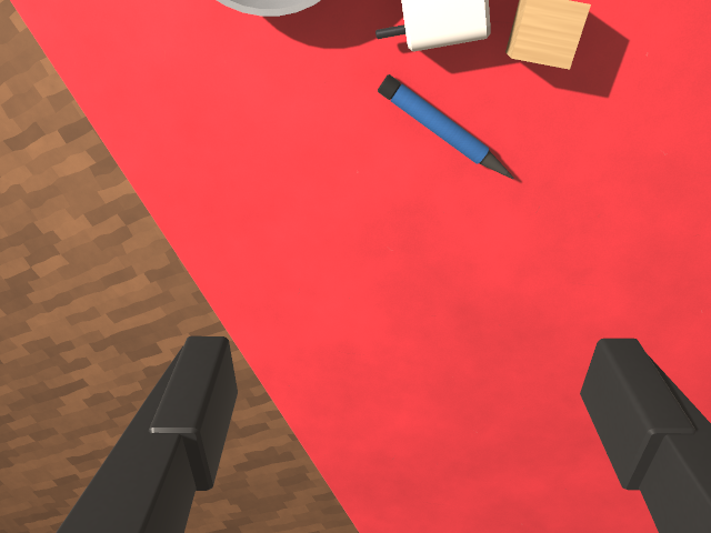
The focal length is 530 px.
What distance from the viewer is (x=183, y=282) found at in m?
1.439

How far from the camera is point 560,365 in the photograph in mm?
349

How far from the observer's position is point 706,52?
0.829 feet

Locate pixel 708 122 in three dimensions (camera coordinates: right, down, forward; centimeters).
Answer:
(18.2, -7.4, 26.7)

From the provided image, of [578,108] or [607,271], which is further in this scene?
[607,271]

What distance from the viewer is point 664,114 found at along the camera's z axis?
0.268 metres

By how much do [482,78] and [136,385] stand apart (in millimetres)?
1628

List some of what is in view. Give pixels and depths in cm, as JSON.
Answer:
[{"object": "block", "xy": [547, 31], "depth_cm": 23.5}, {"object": "pen", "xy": [440, 124], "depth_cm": 27.8}]

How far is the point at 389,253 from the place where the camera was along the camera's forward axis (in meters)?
0.330

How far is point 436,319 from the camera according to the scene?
0.347 m

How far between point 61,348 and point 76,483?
24.38 inches

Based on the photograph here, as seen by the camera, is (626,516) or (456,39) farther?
(626,516)

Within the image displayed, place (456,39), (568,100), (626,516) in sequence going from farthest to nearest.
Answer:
(626,516)
(568,100)
(456,39)

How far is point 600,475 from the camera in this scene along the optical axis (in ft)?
1.277

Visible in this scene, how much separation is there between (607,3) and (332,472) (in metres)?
0.371

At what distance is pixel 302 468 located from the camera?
171.1cm

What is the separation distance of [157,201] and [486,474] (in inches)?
12.24

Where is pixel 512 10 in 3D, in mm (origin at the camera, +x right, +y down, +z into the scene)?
(77, -126, 257)
